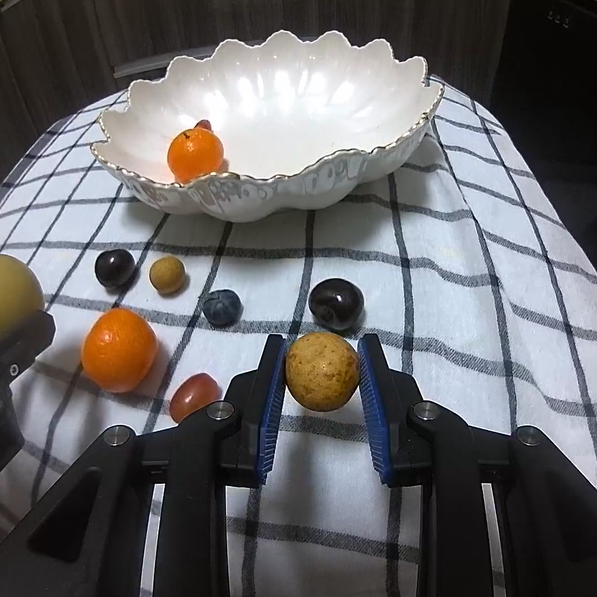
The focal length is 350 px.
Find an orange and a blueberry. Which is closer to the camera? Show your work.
Orange: at (120, 350), depth ≈ 14.1 cm
Blueberry: at (221, 307), depth ≈ 18.5 cm
Depths: 14.1 < 18.5
Closer: orange
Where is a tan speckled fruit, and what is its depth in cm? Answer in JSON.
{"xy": [322, 371], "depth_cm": 10.2}
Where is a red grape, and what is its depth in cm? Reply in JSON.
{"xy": [195, 396], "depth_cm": 14.6}
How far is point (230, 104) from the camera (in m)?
0.348
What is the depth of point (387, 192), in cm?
25.5
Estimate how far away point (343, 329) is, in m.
0.184
